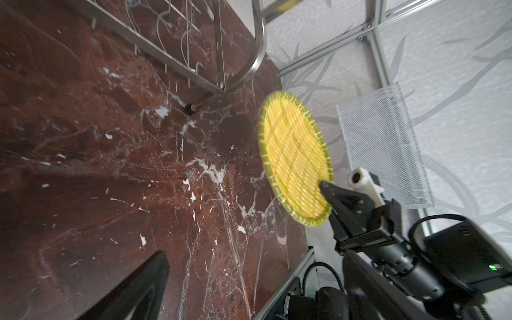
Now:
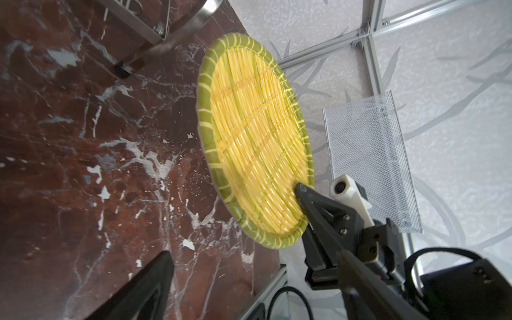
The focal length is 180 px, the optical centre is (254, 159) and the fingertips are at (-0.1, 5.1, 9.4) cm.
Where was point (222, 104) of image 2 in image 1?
[269, 145]
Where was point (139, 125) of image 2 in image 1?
[203, 146]
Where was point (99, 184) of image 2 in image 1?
[189, 191]
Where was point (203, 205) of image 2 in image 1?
[247, 199]
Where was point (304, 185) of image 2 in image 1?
[326, 182]
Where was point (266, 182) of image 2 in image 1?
[299, 185]
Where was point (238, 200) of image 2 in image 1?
[287, 200]
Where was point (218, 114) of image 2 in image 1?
[268, 152]
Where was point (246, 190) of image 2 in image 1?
[289, 193]
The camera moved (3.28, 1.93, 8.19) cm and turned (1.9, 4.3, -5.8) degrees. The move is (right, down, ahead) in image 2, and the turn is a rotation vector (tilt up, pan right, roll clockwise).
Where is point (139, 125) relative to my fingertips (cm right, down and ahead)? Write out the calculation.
In image 1: (203, 146)
Lens distortion: small
Without the rotation = (203, 146) rotated by (-1.9, -4.3, 5.8) degrees = (190, 146)
Parallax in x = 190 - 139 = 51 px
Pixels from centre = 190 - 254 = -64 px
Depth = (focal length * move right - pixels from centre * move ahead) / parallax = (180 * 3.28 - (-64) * 8.19) / 51 = (590.4 - (-524.16)) / 51 = 1114.56 / 51 = 21.9 cm
Right of the camera: about -14.1 cm
Down from the camera: about -3.9 cm
Offset = (right, down, depth) - fingertips = (-14.1, -3.9, 21.9) - (-0.1, 5.1, 9.4) = (-14.0, -9.0, 12.5) cm
Between the fingers? no
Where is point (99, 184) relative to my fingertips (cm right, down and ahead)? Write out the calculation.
In image 1: (189, 191)
Lens distortion: small
Without the rotation = (189, 191) rotated by (-1.9, -4.3, 5.8) degrees = (169, 191)
Parallax in x = 169 - 99 = 70 px
Pixels from centre = 169 - 254 = -85 px
Depth = (focal length * move right - pixels from centre * move ahead) / parallax = (180 * 3.28 - (-85) * 8.19) / 70 = (590.4 - (-696.15)) / 70 = 1286.55 / 70 = 18.4 cm
Right of the camera: about -16.0 cm
Down from the camera: about 2.4 cm
Offset = (right, down, depth) - fingertips = (-16.0, 2.4, 18.4) - (-0.1, 5.1, 9.4) = (-15.9, -2.7, 9.0) cm
Between the fingers? no
